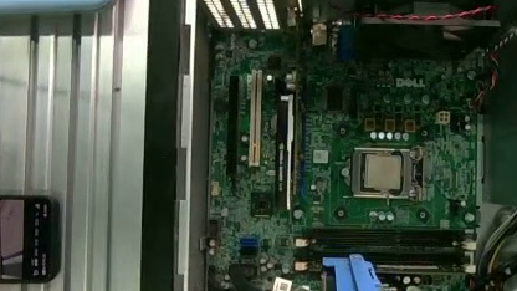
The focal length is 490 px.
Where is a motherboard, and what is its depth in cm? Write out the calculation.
Location: (346, 151)
Edges: (212, 161), (476, 166)
Size in pixels = √((476 - 212)² + (166 - 161)²) = 264 px
Real size ≈ 24.1 cm
Depth = focal length × real size / size in pixels = 490 × 24.1 / 264 = 44.7 cm
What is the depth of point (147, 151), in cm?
29.0
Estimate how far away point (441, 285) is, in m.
0.446
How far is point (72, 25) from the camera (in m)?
0.462
